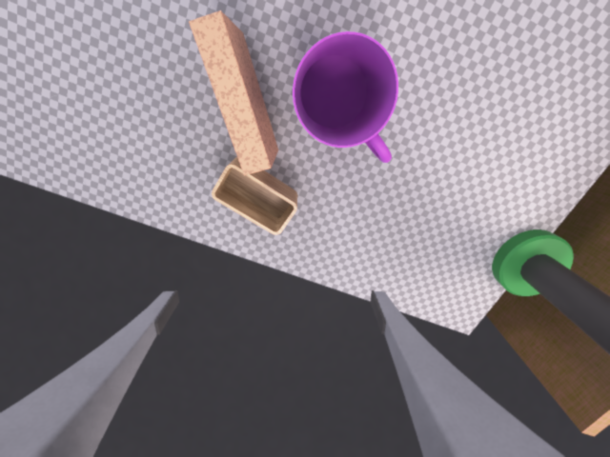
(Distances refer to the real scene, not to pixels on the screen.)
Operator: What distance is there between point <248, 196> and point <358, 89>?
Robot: 168 millimeters
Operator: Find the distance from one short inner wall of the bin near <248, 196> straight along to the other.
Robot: 78 millimeters
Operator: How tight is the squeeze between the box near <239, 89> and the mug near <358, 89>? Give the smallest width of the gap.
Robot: 33 millimeters
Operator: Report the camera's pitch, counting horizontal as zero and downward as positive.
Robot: 66°
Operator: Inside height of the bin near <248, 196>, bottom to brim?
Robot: 41 millimeters
